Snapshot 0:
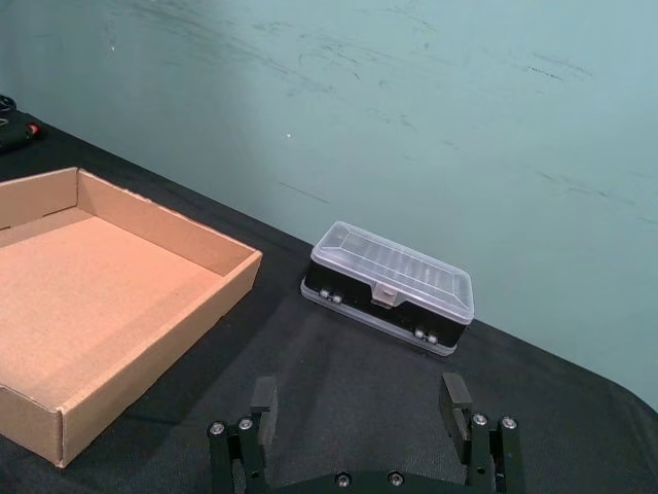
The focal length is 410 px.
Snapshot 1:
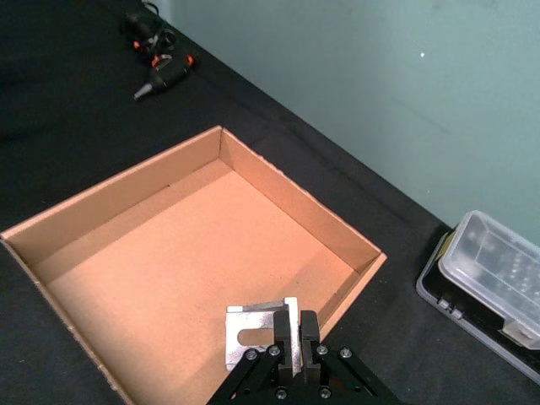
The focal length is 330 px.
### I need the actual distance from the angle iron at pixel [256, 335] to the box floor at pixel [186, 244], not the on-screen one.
approx. 9.6 cm

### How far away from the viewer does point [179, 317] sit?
approx. 24.6 cm

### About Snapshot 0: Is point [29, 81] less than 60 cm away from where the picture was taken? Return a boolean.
false

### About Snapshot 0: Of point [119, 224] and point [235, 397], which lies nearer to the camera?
point [235, 397]

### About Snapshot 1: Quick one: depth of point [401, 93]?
approx. 59.1 cm

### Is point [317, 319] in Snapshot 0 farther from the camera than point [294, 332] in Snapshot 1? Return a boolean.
true

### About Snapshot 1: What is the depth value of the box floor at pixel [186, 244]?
approx. 28.6 cm

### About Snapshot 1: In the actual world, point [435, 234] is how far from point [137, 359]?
approx. 30.4 cm

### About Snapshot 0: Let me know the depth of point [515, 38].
approx. 55.6 cm

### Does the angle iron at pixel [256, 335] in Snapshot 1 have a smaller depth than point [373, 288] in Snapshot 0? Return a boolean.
true

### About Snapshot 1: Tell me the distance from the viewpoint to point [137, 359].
approx. 22.4 cm

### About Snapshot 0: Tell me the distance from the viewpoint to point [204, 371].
approx. 27.3 cm

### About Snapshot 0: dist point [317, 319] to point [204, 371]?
approx. 11.7 cm

